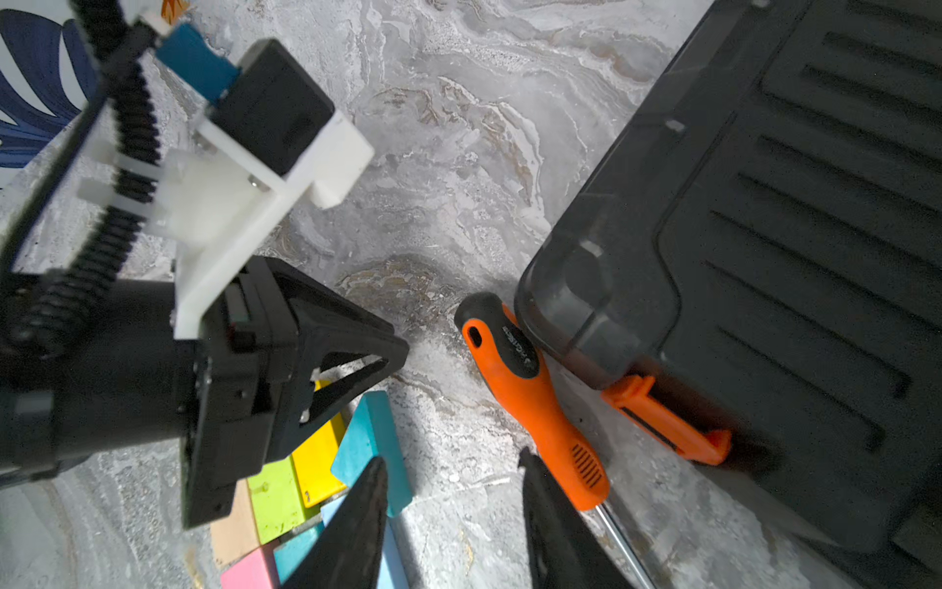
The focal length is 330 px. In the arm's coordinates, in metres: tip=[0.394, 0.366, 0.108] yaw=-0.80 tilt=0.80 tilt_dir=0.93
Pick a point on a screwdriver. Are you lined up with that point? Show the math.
Screwdriver: pixel (531, 402)
Where the gripper would land, going straight down: (485, 442)
Offset right in the image ≈ 0.024 m
Offset up in the image ≈ 0.019 m
Image right, in the arm's axes = (cos(yaw), sin(yaw)) = (cos(-0.80), sin(-0.80)) = (0.697, -0.717)
Image up, in the arm's axes = (-sin(yaw), cos(yaw)) = (0.717, 0.697)
Move = offset right × image right + offset up × image up = 0.024 × (0.697, -0.717) + 0.019 × (0.717, 0.697) = (0.030, -0.004) m
Target = tip + move = (0.394, 0.366) + (0.030, -0.004) = (0.424, 0.362) m
Length of the move = √(0.030² + (-0.004)²) = 0.030 m
Lined up (within 0.02 m)? 0.030 ≥ 0.02, so no
